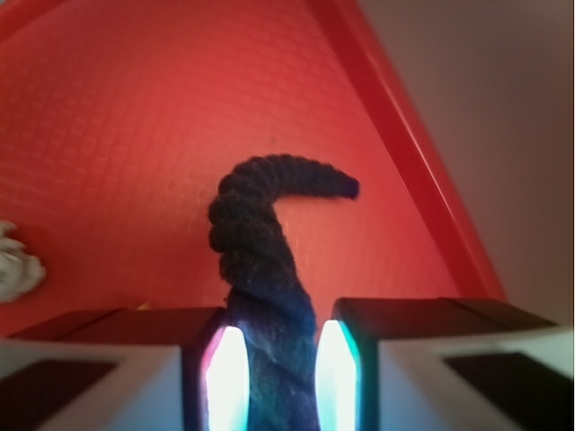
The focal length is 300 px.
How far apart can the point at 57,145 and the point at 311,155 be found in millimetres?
142

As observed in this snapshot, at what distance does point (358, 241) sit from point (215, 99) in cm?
12.1

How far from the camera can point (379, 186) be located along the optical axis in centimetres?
18.8

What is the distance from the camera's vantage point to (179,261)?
16.5 cm

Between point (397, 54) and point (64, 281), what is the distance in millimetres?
246

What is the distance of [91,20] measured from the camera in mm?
156

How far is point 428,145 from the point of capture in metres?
0.193

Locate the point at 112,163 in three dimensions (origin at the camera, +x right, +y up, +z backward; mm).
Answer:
(-88, 31, -159)

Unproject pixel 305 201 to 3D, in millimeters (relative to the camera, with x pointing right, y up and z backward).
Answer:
(20, 11, -179)

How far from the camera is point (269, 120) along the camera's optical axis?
0.574ft

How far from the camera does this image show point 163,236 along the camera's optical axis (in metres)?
0.164

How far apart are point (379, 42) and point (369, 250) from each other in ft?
0.447

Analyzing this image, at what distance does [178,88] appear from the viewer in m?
0.165

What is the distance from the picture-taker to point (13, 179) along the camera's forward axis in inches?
5.85

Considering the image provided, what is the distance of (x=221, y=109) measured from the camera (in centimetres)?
17.0

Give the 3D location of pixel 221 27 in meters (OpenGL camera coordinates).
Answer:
(-0.031, 0.114, -0.170)

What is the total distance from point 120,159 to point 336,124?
0.128m

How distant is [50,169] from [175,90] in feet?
0.264
